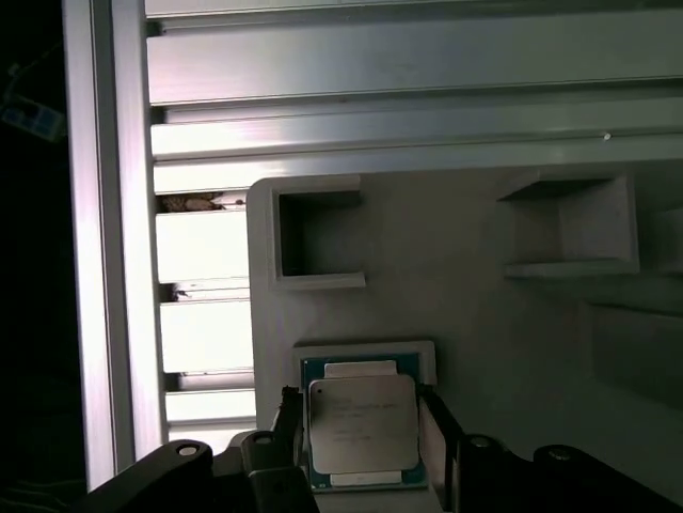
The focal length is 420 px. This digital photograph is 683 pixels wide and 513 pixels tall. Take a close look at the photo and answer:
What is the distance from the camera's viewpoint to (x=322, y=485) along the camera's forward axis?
16.8 cm

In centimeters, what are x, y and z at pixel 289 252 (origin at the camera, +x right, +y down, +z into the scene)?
(-1.8, -0.4, 15.7)

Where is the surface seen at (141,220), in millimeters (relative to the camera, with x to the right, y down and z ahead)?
(-89, -20, 189)

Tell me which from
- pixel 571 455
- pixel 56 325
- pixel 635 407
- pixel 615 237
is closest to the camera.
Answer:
pixel 571 455

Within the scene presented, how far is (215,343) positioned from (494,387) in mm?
123

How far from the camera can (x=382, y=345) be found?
0.169 m

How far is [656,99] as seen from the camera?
0.615 feet

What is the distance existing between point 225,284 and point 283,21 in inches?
4.76

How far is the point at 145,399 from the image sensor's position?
0.188 meters

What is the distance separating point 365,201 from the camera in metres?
0.183

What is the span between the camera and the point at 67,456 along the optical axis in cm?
102.9

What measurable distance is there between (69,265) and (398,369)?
3.595 ft

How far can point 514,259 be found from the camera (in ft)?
0.593

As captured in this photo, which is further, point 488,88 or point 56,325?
point 56,325

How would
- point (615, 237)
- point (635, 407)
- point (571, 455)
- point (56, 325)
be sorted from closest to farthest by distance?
point (571, 455), point (615, 237), point (635, 407), point (56, 325)

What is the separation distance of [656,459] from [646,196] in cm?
11.4

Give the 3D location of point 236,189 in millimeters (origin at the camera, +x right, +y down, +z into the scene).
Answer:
(-46, -33, 189)

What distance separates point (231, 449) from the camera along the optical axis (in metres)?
0.111

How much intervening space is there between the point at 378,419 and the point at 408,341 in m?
0.035

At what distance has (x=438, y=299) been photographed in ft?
0.594

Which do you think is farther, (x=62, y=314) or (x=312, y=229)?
(x=62, y=314)

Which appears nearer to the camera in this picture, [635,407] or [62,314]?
[635,407]

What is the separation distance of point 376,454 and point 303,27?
185mm
